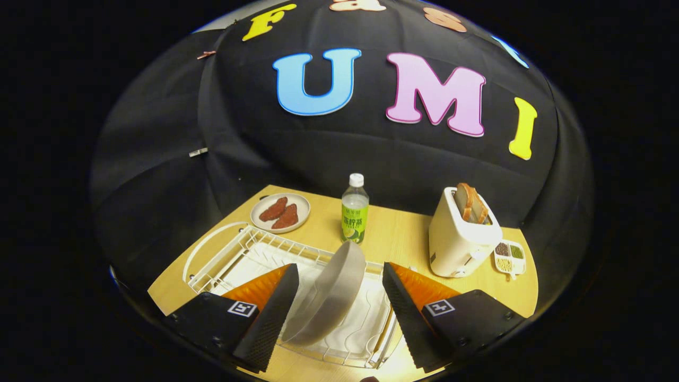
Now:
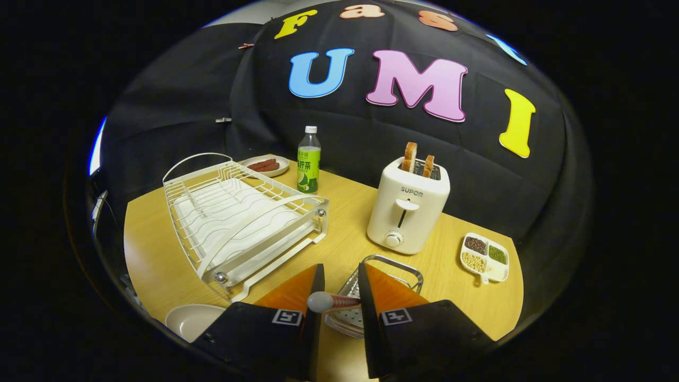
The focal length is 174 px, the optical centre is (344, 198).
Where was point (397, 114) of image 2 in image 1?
[419, 131]
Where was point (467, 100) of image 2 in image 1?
[485, 113]
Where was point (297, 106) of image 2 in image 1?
[295, 126]
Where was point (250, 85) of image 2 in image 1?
[221, 102]
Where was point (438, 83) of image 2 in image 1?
[461, 96]
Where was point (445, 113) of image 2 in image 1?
[467, 128]
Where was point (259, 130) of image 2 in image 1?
[245, 156]
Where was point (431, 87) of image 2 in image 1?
[454, 100]
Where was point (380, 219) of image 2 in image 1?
[451, 263]
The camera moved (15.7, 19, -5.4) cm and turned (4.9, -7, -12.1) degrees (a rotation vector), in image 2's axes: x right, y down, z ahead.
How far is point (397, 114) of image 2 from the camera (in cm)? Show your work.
In image 1: (419, 131)
Lens distortion: too large to triangulate
Depth: about 50.9 cm
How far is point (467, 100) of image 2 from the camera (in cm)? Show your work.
In image 1: (485, 113)
Lens distortion: too large to triangulate
Depth: about 37.9 cm
